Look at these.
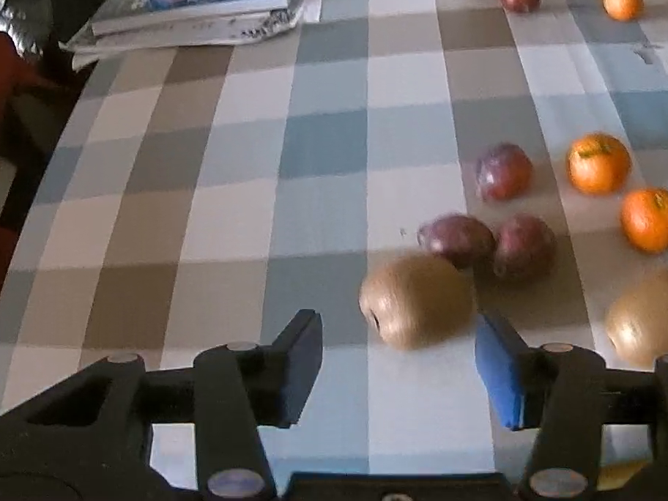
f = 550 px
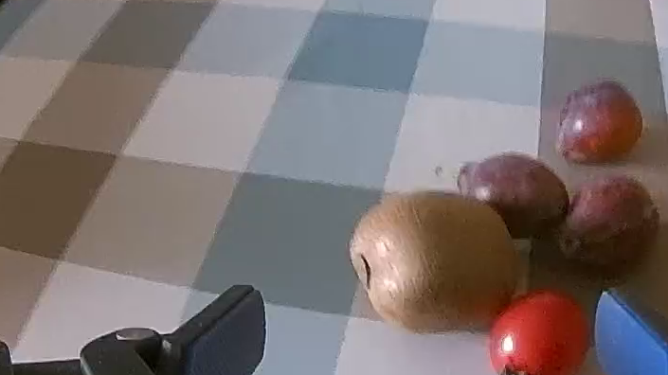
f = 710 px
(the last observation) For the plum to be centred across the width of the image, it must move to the left.
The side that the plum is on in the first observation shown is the right.
